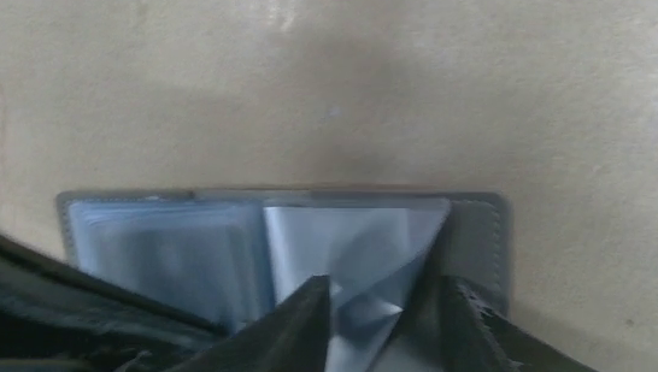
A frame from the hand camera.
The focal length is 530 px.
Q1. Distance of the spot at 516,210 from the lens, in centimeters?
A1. ~13.7 centimeters

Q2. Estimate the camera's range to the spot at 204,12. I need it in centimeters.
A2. ~16.5 centimeters

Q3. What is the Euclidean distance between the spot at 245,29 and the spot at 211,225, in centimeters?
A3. ~6.1 centimeters

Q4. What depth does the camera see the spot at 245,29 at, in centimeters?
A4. ~16.0 centimeters

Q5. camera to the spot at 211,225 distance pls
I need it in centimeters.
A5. ~17.0 centimeters

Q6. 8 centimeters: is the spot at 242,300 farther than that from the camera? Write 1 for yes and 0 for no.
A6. 1

